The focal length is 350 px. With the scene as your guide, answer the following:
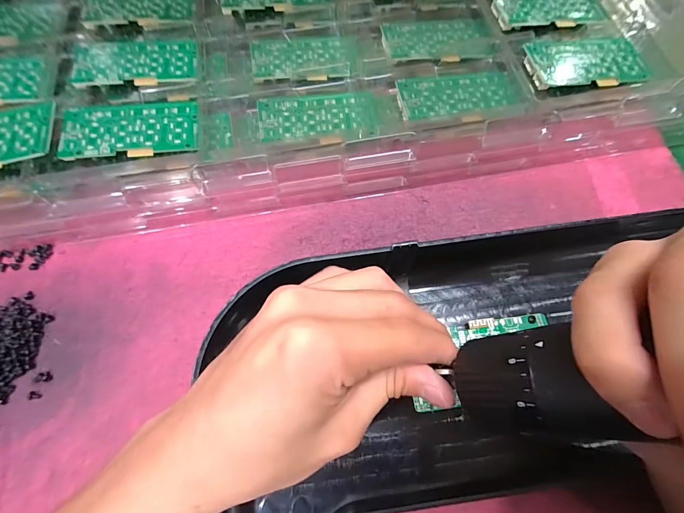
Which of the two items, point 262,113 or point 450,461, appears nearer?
point 450,461

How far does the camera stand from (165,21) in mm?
303

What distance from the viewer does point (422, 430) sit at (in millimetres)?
212

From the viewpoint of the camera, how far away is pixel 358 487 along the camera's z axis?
0.202m

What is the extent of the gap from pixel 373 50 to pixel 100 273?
29.1 centimetres

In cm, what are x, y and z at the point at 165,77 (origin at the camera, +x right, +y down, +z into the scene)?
(-13.9, -14.2, 27.8)

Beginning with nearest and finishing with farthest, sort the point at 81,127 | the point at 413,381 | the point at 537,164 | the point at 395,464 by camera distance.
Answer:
1. the point at 413,381
2. the point at 395,464
3. the point at 81,127
4. the point at 537,164

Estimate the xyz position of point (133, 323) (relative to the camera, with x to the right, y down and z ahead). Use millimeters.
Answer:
(-142, 46, 240)

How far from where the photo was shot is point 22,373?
0.745ft

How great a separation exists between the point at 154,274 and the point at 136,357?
0.189 feet

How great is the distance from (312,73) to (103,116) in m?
0.164

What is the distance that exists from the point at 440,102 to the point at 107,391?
0.314m

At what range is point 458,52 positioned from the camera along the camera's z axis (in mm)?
305

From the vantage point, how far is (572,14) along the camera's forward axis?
0.299 metres

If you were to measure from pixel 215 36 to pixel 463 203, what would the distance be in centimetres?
25.2

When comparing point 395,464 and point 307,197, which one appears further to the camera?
point 307,197

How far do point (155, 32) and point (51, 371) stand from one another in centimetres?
27.4

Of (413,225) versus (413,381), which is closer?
(413,381)

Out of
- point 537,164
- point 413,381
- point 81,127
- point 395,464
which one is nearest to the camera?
point 413,381

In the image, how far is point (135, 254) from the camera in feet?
0.844

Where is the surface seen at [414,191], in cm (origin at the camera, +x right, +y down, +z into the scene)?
(5.7, -5.1, 27.6)

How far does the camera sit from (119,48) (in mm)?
285

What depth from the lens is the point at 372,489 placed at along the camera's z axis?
202 millimetres
